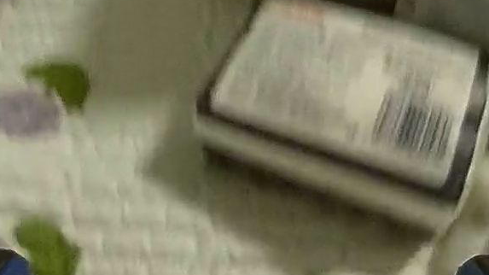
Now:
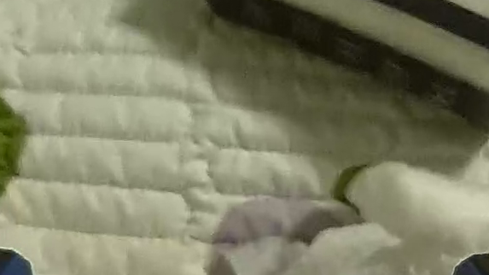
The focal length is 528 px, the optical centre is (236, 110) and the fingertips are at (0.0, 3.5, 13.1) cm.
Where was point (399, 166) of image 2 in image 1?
[345, 272]
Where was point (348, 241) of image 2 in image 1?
out of view
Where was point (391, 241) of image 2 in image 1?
out of view
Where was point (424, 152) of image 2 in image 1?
[366, 261]
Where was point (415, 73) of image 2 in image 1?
[352, 207]
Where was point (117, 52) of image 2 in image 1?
[142, 196]
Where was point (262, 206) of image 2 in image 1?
out of view
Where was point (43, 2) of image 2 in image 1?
[84, 157]
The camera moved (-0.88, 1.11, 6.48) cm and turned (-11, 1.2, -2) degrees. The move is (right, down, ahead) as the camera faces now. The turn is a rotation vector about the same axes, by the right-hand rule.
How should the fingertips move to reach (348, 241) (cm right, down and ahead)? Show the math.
Match in image 1: out of view, so can't triangulate
Estimated depth ≈ 12.4 cm
Right of the camera = (x - centre x) · depth / focal length = (348 - 236) · 12.4 / 528 = 2.6 cm
Down from the camera = (y - centre y) · depth / focal length = (241 - 110) · 12.4 / 528 = 3.1 cm
Offset = (right, down, depth) - fingertips = (2.6, 3.1, 12.4) - (0.0, 3.5, 13.1) = (2.6, -0.4, -0.7) cm
Would closing now pinch that exact spot? maybe
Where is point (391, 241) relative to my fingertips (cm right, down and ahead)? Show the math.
Match in image 1: out of view, so can't triangulate
Estimated depth ≈ 12.5 cm
Right of the camera ≈ 3.9 cm
Down from the camera ≈ 3.3 cm
Offset = (right, down, depth) - fingertips = (3.9, 3.3, 12.5) - (0.0, 3.5, 13.1) = (3.9, -0.2, -0.6) cm
Would closing now pinch that exact spot? maybe
